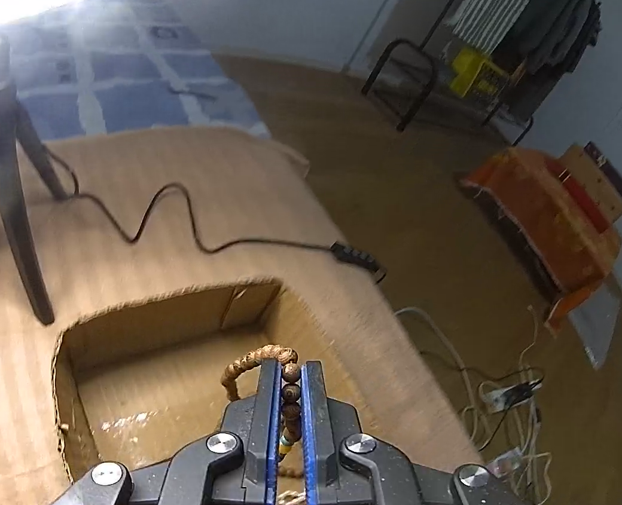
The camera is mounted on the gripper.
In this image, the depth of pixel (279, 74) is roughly 1.55 meters.
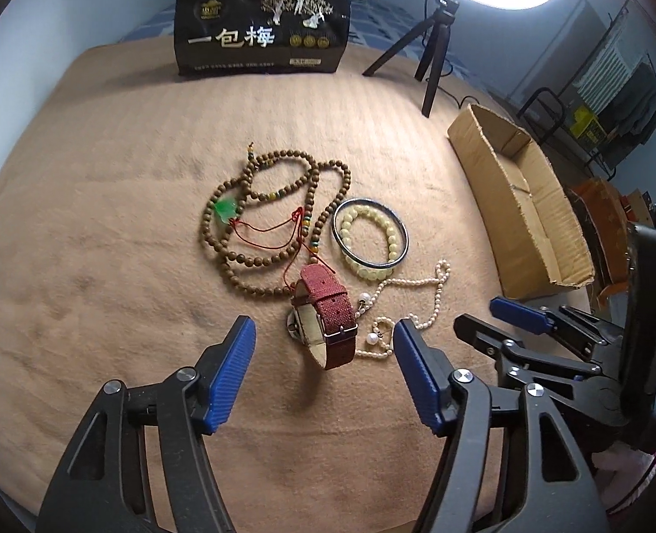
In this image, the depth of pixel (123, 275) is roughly 0.16 meters.
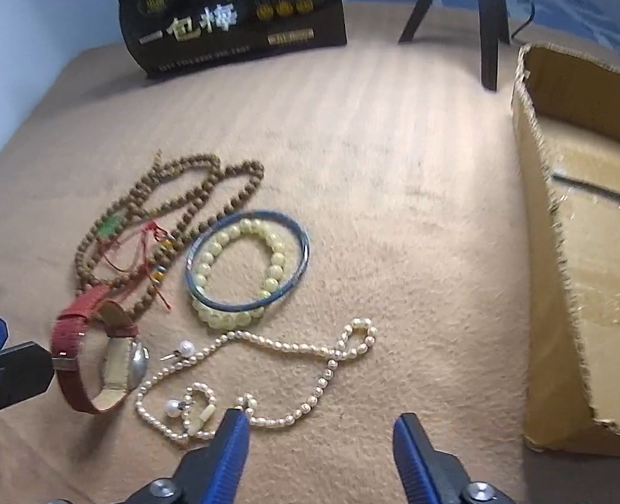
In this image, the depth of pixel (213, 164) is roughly 0.26 meters.
